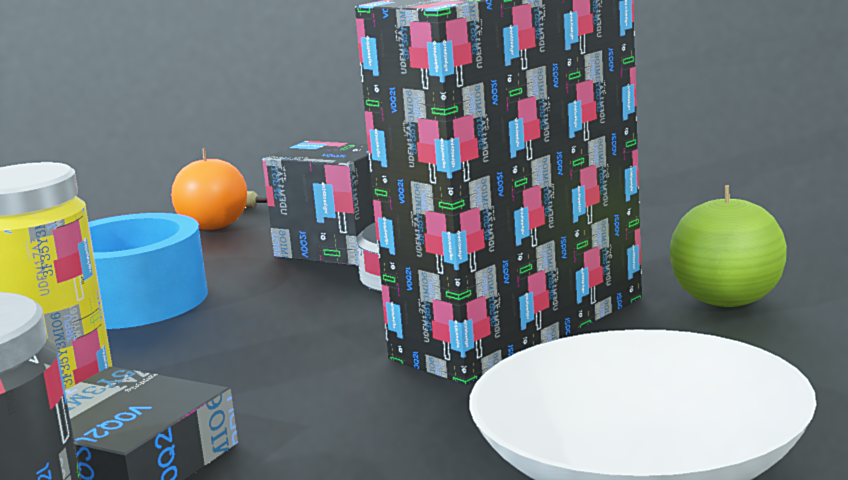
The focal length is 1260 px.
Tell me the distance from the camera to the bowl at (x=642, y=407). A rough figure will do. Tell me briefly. 62 cm or so.
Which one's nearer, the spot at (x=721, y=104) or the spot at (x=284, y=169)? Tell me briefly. The nearer one is the spot at (x=284, y=169).
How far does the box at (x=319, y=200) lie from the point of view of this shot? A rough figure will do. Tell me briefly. Close to 89 cm.
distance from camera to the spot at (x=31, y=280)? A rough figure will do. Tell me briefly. It's roughly 64 cm from the lens.
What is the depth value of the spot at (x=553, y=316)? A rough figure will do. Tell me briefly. 73 cm, roughly.
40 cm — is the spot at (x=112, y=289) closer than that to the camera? No.
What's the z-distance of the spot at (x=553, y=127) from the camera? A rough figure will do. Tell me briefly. Around 70 cm.
